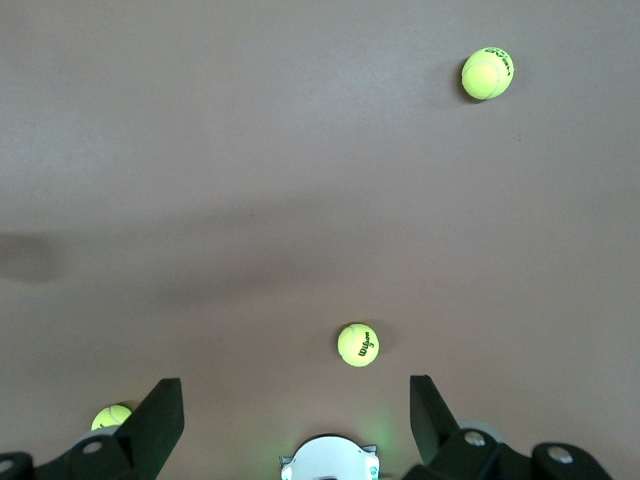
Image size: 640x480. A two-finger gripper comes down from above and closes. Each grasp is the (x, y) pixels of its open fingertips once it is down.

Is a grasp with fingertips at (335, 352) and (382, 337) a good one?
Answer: Yes

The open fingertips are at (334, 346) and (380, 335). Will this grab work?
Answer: Yes

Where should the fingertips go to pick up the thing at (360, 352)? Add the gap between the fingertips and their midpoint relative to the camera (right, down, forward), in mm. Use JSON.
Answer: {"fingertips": [[332, 347], [383, 338]], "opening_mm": 85, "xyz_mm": [59, 168, 643]}

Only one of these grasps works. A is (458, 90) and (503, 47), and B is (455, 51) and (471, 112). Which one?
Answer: A

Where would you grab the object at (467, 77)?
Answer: [[477, 43], [491, 105]]

